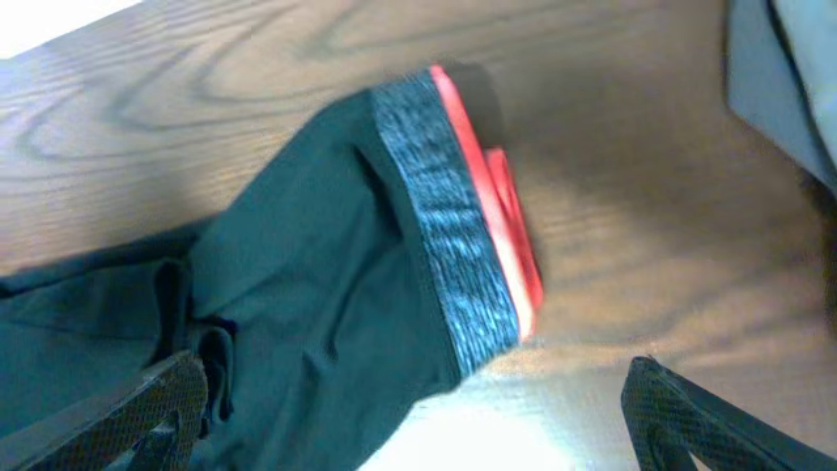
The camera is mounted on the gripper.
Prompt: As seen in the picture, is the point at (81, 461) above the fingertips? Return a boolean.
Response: False.

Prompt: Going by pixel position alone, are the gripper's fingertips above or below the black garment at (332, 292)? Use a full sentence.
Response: In the image, the gripper's fingertips are below the black garment at (332, 292).

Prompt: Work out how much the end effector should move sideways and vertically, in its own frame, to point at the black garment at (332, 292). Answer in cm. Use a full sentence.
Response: The in-plane displacement from the gripper axis to the black garment at (332, 292) amounts to 5.1cm to the left and 7.0cm down.

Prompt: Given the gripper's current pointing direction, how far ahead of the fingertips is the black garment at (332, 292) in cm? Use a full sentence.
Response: The approach-axis offset between the TCP and the black garment is 15.1cm.

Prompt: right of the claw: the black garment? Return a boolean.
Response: false

